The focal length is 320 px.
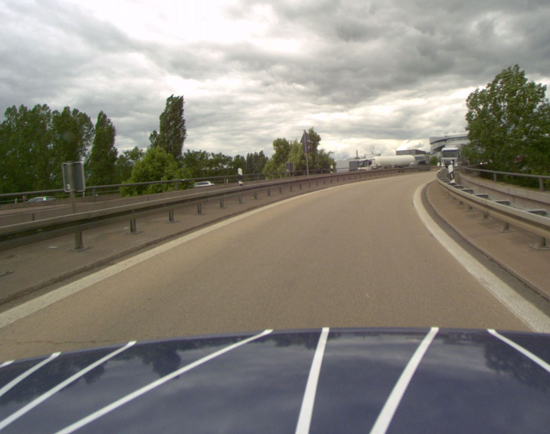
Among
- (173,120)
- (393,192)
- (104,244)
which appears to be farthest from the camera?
(173,120)

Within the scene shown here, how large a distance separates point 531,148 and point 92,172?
237 feet

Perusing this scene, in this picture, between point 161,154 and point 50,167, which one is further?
point 50,167

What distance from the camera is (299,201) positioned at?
45.4ft

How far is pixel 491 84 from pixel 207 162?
42.3 meters

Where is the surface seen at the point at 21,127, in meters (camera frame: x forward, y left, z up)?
(77.03, 53.25, 19.89)

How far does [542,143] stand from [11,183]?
88.2 metres

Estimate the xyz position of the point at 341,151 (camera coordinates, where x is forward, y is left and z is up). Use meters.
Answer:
(32.49, -7.16, 6.76)

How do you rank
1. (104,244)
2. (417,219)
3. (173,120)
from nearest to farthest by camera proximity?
(104,244) < (417,219) < (173,120)

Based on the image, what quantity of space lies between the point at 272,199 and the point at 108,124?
6194cm

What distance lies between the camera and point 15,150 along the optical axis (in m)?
75.5

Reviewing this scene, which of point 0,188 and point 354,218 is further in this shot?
point 0,188

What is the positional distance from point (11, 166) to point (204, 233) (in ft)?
264

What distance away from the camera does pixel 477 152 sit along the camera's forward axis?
34.3 metres

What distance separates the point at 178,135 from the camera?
56.6 meters

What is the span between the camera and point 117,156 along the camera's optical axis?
58.8 metres

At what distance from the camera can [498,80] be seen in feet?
104

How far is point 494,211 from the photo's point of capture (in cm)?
532

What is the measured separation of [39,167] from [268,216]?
69.2m

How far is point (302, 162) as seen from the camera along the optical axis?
28.2 meters

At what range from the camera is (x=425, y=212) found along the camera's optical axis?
9326mm

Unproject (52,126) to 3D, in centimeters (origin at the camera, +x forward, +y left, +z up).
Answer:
(7251, 4459, 1920)

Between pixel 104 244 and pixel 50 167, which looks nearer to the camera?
pixel 104 244
